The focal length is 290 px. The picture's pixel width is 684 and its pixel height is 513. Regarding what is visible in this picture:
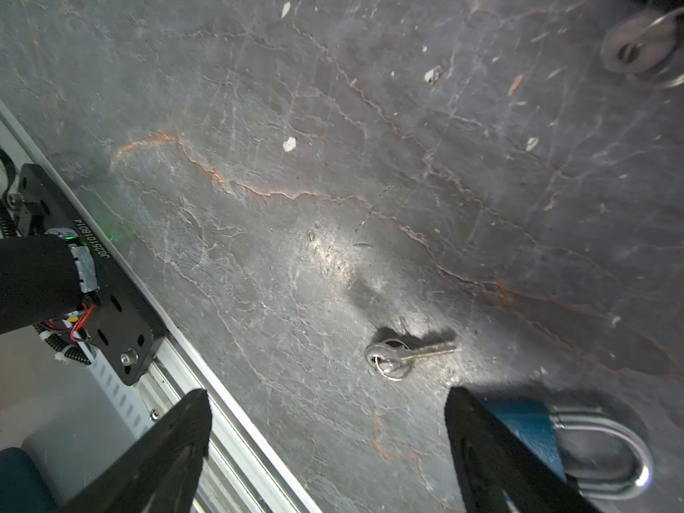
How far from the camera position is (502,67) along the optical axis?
110mm

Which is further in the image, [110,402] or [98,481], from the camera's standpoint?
[110,402]

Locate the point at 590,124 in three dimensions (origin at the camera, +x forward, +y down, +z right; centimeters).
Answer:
(10.4, -4.4, 8.7)

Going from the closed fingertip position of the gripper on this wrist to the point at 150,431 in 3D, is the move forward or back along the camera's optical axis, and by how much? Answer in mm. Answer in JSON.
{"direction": "back", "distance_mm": 23}

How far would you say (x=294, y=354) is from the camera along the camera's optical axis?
6.75 inches

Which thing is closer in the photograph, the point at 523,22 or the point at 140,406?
the point at 523,22

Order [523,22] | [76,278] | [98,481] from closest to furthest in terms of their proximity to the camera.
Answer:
[98,481]
[523,22]
[76,278]

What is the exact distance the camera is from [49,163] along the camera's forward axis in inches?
9.37

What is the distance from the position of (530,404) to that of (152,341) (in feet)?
0.77

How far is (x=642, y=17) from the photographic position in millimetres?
94

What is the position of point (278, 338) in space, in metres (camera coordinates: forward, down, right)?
(0.174, 0.046, -0.039)

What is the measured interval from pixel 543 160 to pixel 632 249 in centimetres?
4.1

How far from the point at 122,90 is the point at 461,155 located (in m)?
0.23

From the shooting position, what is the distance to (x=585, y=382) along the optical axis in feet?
0.39

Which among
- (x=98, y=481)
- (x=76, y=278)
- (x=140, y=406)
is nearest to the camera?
(x=98, y=481)

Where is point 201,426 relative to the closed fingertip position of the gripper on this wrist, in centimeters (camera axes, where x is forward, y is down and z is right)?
(-0.5, 0.3, -3.9)

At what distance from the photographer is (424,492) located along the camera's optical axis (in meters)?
0.15

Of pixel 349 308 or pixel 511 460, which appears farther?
pixel 349 308

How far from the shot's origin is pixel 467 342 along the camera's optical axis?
0.13 meters

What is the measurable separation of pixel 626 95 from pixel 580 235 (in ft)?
0.15

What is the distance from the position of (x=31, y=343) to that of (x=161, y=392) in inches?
8.28

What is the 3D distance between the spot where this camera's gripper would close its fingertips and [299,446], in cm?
11.0

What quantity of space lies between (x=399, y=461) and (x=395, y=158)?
0.479 feet

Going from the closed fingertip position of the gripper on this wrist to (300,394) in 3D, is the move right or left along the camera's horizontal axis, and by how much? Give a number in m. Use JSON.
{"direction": "left", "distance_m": 0.020}

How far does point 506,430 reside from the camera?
76 millimetres

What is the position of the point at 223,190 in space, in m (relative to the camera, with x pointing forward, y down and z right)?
(0.171, -0.038, -0.073)

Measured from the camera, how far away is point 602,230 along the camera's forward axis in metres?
0.11
